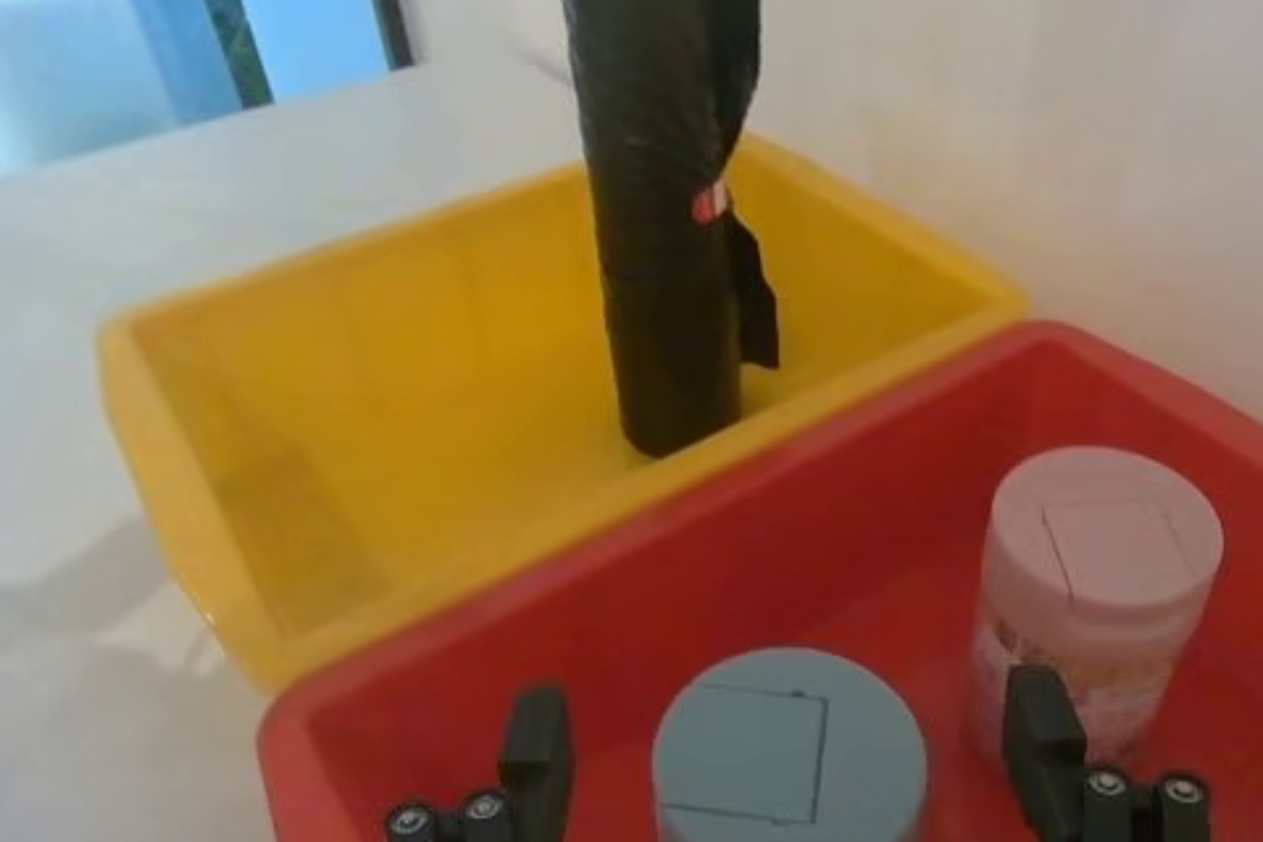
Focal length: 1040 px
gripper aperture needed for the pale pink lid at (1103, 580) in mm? Approx. 48 mm
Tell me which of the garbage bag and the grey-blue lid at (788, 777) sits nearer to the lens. The grey-blue lid
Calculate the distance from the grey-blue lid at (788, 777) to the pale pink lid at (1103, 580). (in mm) Approx. 79 mm
